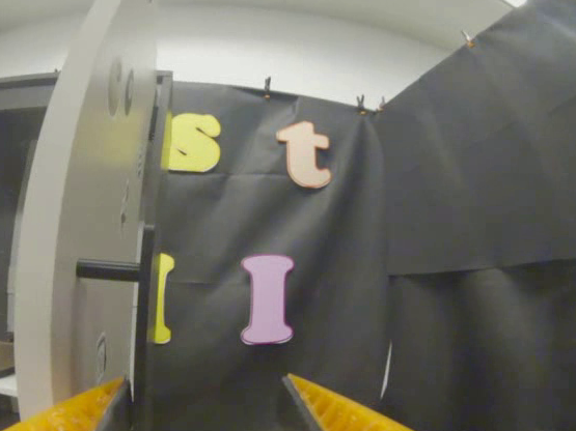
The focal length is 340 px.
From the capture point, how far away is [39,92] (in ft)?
1.457

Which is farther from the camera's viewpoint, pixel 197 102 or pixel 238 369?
pixel 197 102

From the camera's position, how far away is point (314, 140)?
1.186 m

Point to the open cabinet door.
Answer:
(89, 216)

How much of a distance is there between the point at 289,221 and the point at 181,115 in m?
0.545

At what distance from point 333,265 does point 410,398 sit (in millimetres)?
540

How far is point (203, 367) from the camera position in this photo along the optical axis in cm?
85.6

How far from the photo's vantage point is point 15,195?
60.9 cm

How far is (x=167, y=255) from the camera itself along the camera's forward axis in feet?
3.054

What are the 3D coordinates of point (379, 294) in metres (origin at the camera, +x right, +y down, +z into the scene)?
(0.308, 0.280, 1.058)

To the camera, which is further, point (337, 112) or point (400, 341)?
point (337, 112)

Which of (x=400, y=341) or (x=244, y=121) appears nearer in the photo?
(x=400, y=341)

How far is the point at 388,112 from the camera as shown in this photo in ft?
3.906

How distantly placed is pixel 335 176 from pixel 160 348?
84.1 centimetres

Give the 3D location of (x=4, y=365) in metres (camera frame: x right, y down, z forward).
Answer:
(-0.474, 0.290, 0.376)

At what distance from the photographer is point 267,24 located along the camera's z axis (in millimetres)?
1594

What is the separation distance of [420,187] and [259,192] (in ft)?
1.671

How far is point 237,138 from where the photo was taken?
1.120m
